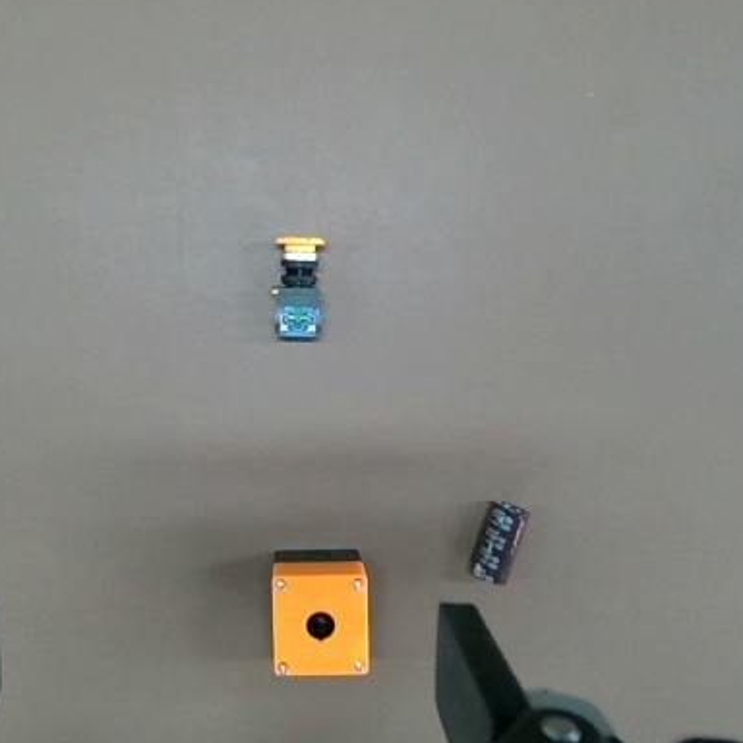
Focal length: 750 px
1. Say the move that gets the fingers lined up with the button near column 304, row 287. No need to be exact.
Right: 4 cm; up: 6 cm.
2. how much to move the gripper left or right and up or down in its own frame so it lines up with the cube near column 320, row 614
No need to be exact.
Right: 5 cm; down: 19 cm.
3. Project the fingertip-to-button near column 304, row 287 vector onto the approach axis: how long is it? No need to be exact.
About 43 cm.
